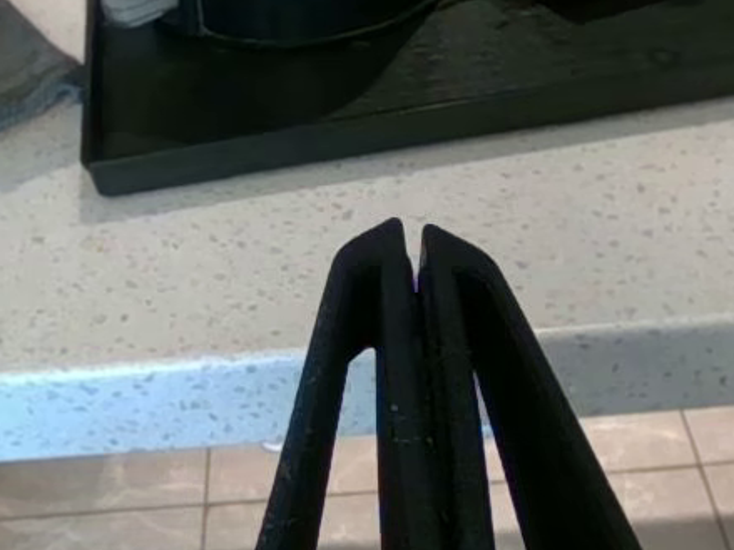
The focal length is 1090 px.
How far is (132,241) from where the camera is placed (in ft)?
1.26

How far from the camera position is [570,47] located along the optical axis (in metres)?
0.45

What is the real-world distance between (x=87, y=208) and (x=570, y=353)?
183 mm

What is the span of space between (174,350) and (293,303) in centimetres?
4.2

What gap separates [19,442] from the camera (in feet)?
1.17

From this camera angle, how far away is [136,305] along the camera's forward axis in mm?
359

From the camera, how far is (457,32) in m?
0.46

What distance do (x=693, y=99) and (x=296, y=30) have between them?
0.16 m

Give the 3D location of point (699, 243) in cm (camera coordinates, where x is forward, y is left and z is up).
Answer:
(36.3, -10.9, 1.0)

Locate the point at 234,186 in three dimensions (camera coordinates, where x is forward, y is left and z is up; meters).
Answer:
(0.402, 0.049, 0.033)

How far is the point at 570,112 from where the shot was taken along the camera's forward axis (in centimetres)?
41.1

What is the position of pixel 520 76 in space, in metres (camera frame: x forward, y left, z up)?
(0.436, -0.060, 0.079)

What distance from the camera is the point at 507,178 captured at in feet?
1.30

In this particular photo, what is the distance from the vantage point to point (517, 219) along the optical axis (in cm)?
37.7

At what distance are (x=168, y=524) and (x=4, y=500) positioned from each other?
0.23 meters

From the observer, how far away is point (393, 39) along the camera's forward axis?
46.1 centimetres
